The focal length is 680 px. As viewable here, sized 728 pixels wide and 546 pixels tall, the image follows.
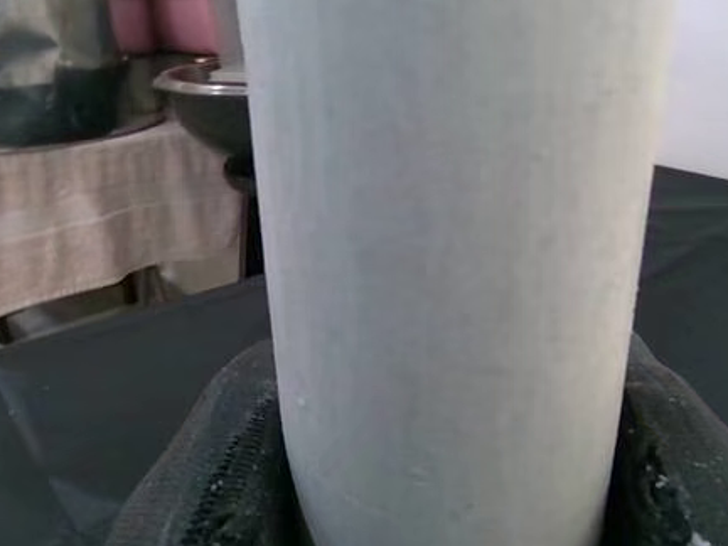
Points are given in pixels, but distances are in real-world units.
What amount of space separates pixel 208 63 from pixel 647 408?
0.951 meters

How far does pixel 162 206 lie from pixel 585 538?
3.429ft

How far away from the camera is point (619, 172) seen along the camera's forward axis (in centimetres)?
5.4

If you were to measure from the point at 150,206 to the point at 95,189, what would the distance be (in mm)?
88

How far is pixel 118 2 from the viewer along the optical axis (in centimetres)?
95.0

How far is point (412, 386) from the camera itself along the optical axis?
0.182 feet

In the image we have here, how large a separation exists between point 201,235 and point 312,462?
1.087 meters

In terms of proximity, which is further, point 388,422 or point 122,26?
point 122,26

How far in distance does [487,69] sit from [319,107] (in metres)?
0.013

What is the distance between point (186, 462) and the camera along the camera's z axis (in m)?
0.065

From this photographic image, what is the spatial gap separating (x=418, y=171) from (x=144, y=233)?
104.9 centimetres

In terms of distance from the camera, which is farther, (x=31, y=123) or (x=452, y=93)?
(x=31, y=123)

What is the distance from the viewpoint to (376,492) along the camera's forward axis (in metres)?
0.060

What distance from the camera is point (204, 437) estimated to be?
0.067m

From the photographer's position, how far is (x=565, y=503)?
6.2 centimetres

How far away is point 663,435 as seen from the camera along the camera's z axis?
0.064 metres

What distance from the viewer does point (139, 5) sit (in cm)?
97.1

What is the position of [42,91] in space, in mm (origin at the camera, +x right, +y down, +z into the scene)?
(-429, -242, 916)

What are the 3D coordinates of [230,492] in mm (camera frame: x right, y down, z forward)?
(-12, 20, 61)

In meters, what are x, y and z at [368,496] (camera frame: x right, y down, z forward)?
(0.000, 0.020, 0.061)

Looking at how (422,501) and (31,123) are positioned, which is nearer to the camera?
(422,501)
